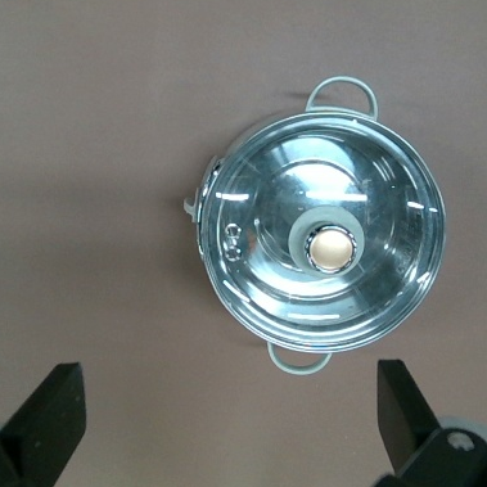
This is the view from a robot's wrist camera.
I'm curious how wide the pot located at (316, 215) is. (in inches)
9.4 inches.
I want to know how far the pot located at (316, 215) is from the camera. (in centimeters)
44.0 centimeters.
